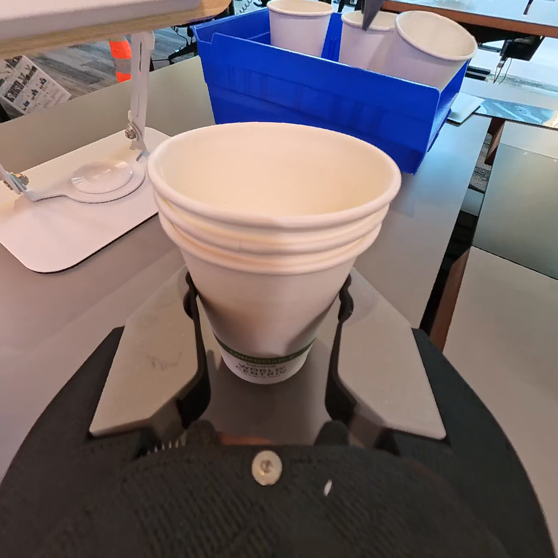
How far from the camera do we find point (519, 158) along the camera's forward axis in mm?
380

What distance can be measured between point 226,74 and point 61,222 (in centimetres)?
25.2

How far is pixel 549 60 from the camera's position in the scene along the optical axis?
3.36 metres

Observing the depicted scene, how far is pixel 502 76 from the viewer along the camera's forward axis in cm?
290.7

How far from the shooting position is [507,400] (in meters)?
0.18

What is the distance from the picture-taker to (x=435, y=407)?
2.55 inches

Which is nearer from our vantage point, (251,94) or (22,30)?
(22,30)

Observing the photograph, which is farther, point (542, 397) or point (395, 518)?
point (542, 397)

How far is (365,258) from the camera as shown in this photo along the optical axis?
24.8cm

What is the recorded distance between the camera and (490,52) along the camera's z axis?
301.8 cm

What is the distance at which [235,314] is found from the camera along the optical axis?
0.10m

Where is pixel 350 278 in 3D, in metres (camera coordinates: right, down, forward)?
(0.032, 0.000, 0.117)

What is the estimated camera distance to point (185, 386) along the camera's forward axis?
6.7 centimetres

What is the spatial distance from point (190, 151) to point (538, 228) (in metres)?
0.37

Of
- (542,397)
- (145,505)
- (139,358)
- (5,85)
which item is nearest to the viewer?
(145,505)

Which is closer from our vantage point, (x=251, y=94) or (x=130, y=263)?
(x=130, y=263)

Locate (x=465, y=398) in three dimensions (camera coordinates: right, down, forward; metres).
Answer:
(0.048, 0.031, 0.067)

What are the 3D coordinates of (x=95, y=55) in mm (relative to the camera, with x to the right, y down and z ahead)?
(-1945, -2346, 2738)

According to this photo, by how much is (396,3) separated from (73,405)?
74.29 inches

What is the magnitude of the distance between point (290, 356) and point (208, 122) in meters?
0.40

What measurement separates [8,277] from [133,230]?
0.342 feet

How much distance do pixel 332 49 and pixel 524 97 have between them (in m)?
0.40

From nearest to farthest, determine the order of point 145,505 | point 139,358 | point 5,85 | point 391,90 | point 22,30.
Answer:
1. point 145,505
2. point 139,358
3. point 22,30
4. point 391,90
5. point 5,85
